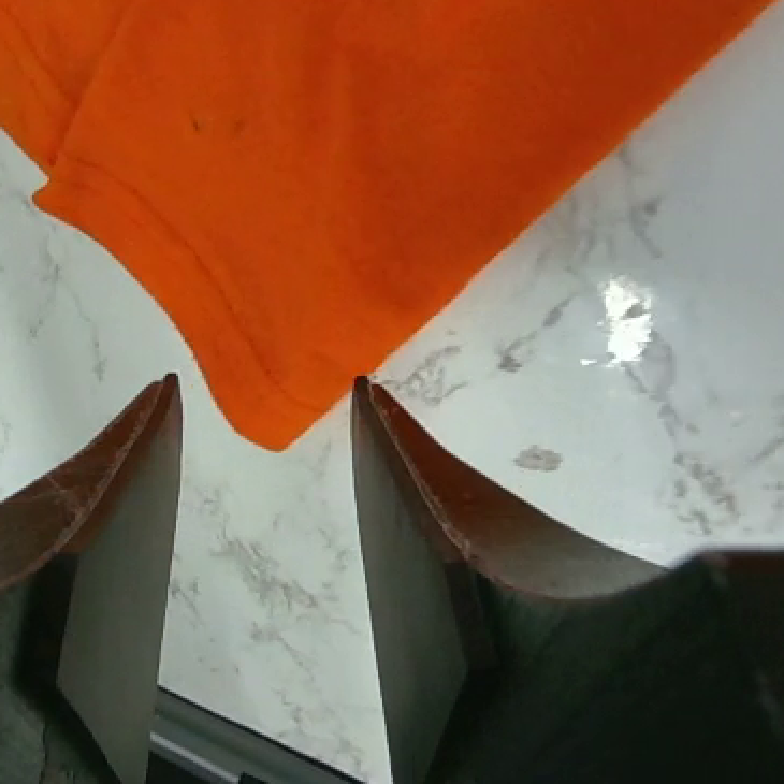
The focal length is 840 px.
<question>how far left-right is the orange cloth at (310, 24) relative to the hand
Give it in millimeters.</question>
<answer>right 10</answer>
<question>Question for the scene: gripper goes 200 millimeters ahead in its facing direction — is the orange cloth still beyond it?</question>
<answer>no</answer>
